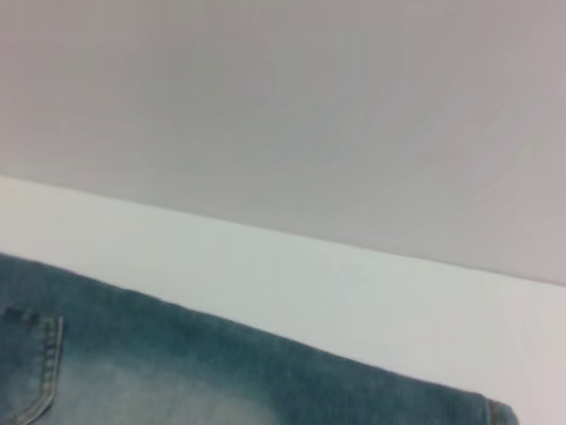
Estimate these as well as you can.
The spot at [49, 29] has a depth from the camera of 420 millimetres.
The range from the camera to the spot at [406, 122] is 416 millimetres.
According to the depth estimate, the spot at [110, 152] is 471 millimetres from the camera.
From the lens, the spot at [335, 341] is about 400 millimetres away.
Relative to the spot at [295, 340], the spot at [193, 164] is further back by 68 millimetres.
